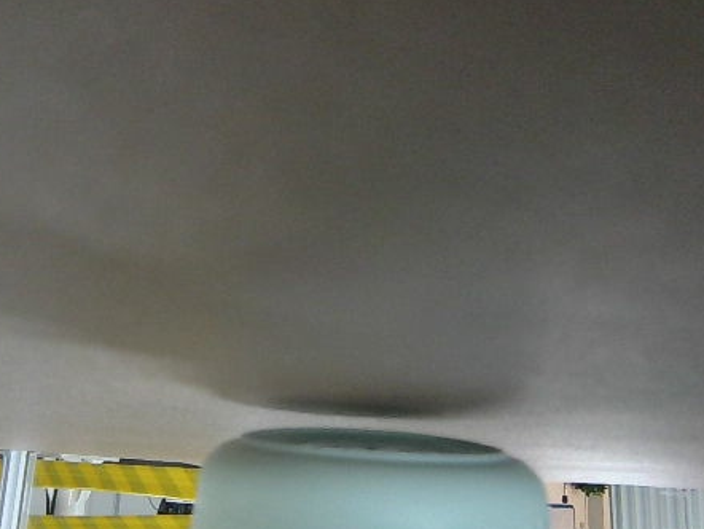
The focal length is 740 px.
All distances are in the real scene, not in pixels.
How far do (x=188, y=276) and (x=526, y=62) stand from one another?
5.1 centimetres

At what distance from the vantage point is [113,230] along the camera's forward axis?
2.75 inches

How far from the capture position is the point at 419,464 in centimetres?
8.7

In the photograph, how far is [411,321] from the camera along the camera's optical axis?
98 millimetres

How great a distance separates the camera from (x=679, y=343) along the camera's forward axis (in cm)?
10.3

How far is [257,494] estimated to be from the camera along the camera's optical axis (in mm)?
86

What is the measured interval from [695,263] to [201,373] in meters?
0.100

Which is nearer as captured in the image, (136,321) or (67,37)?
(67,37)

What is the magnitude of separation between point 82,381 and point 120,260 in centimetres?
9.9

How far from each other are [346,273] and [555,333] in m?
0.036

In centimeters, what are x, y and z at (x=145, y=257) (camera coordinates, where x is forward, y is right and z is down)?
(7.7, -2.2, -0.1)

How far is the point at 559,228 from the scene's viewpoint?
2.57 inches

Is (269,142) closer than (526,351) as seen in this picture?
Yes

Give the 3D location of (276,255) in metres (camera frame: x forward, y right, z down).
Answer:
(0.075, -0.008, -0.001)

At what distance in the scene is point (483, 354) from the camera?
0.384 ft

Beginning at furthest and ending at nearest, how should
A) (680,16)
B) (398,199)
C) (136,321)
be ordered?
1. (136,321)
2. (398,199)
3. (680,16)

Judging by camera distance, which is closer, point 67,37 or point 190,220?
point 67,37

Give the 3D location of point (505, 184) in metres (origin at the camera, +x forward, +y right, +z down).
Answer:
(0.057, 0.012, -0.006)

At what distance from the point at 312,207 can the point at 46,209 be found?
0.024 meters

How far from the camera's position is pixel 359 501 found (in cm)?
8.3

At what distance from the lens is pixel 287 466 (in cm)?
8.7

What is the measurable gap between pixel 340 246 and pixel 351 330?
0.113ft

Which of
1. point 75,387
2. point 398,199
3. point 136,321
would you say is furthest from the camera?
point 75,387
